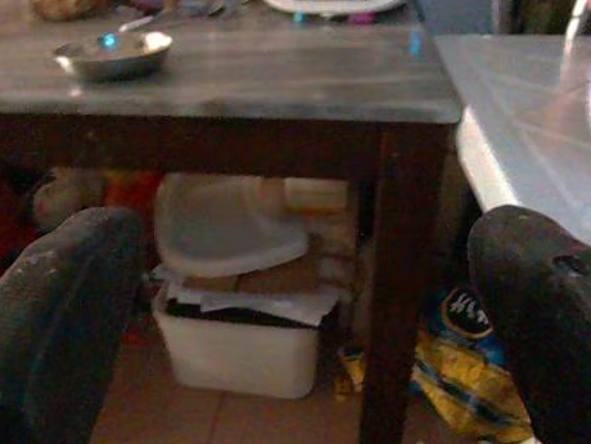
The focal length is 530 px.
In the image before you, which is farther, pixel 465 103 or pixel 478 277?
pixel 465 103

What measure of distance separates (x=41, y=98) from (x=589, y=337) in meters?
0.507

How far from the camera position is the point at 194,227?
98.3 centimetres

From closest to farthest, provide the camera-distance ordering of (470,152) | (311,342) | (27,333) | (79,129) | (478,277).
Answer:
(27,333) < (478,277) < (470,152) < (79,129) < (311,342)

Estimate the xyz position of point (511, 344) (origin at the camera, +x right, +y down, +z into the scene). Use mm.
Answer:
(35, 20, 86)

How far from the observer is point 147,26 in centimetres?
75.0

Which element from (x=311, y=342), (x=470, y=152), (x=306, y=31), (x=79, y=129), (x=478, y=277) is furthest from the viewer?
(x=311, y=342)

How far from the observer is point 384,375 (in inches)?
25.30

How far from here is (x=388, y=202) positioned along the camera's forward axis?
0.498 m

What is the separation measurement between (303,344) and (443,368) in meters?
0.225

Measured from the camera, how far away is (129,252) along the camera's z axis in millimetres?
92

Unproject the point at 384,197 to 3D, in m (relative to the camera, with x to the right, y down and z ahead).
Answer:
(0.083, -0.023, 0.497)

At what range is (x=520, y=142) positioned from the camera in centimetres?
36.4

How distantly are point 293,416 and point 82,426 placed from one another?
3.066 feet

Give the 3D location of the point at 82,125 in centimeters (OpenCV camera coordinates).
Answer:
(-20.1, -9.1, 48.3)

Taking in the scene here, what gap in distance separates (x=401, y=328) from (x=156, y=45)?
1.352 feet

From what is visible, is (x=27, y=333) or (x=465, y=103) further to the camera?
(x=465, y=103)

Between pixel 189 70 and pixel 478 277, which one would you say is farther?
pixel 189 70

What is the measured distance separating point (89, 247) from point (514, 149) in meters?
0.330

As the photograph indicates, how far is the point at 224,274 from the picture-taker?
89.7cm

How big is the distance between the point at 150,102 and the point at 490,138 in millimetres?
285

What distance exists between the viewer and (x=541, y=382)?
0.255ft

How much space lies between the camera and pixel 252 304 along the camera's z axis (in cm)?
86.8
